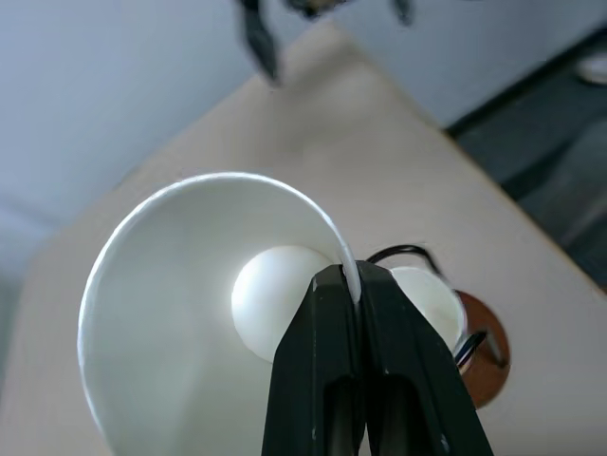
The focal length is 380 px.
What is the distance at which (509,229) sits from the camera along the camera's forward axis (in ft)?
1.085

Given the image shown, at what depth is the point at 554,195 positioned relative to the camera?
885 mm

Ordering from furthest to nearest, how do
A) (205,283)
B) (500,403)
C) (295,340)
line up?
(500,403) > (205,283) > (295,340)

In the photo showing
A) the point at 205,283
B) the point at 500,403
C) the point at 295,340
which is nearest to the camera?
the point at 295,340

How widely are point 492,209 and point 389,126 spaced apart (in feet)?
0.501

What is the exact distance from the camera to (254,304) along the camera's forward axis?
0.469 ft

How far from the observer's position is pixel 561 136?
97.4 centimetres

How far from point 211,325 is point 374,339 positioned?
3.35 inches

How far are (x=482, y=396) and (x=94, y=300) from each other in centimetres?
29.6

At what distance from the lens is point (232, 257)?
0.455 feet

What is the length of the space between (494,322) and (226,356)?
0.251 metres

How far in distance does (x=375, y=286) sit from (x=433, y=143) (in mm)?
360

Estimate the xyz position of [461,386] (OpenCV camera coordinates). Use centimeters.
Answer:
(2.6, 2.6, 6.1)

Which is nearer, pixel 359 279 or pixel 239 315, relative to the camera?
pixel 359 279

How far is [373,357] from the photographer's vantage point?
63mm

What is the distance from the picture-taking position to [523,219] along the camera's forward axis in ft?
1.079

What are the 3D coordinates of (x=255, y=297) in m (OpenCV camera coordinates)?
(-0.018, 0.026, 0.143)

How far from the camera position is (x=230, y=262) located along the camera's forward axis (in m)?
0.139

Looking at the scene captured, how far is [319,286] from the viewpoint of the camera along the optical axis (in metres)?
0.078

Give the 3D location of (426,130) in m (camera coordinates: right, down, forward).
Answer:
(0.134, -0.108, 0.408)

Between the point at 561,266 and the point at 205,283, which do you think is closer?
the point at 205,283
